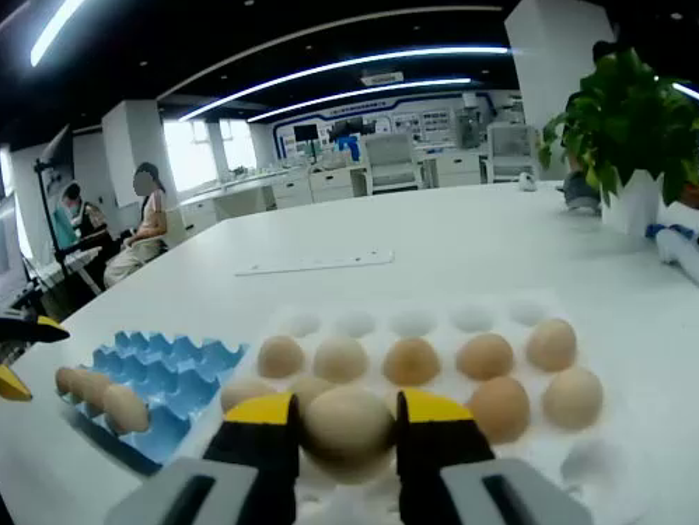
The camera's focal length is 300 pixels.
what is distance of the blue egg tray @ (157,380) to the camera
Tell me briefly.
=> 23 cm or so.
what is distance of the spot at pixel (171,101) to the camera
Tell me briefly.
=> 397 cm or so.
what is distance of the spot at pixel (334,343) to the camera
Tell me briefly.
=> 22 cm or so.
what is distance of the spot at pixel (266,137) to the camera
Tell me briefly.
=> 608 cm or so.
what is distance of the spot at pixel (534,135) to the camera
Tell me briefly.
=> 226 cm or so.
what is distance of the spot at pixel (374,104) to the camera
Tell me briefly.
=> 554 cm or so.
